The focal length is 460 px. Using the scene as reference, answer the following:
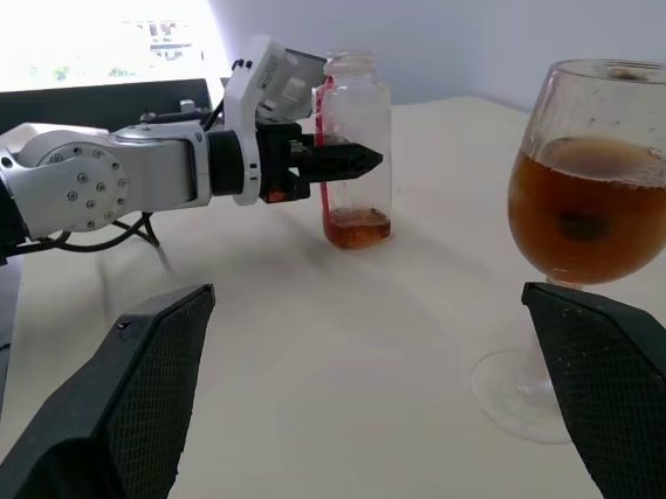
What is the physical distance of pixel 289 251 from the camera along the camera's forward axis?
0.398m

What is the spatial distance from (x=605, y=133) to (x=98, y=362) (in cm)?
18.6

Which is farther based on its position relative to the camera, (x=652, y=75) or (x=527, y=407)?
(x=527, y=407)

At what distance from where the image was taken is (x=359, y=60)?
0.336m

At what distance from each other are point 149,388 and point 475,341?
271mm

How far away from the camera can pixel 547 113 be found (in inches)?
7.49

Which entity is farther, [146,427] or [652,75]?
[652,75]

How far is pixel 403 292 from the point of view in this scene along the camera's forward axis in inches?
13.82

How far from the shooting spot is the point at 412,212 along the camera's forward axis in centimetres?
46.2

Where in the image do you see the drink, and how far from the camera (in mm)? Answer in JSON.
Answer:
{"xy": [357, 223], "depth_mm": 395}

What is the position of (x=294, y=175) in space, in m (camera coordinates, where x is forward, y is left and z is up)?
(0.356, 0.031, 0.057)

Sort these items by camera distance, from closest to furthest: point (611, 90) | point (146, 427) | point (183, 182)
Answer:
1. point (146, 427)
2. point (611, 90)
3. point (183, 182)

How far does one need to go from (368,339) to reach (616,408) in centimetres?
23.8

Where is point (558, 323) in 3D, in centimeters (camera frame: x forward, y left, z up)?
(9.1, -4.5, -1.5)

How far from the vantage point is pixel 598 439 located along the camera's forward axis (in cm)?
7.7

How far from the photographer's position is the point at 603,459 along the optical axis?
76 millimetres

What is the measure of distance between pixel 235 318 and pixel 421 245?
17.8 centimetres

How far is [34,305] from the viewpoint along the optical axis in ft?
1.099
